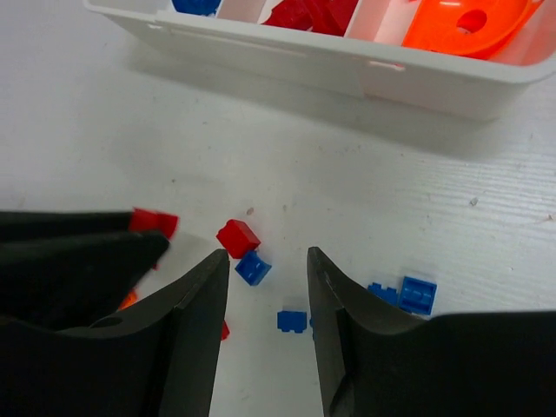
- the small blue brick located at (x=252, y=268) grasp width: 0.018 m
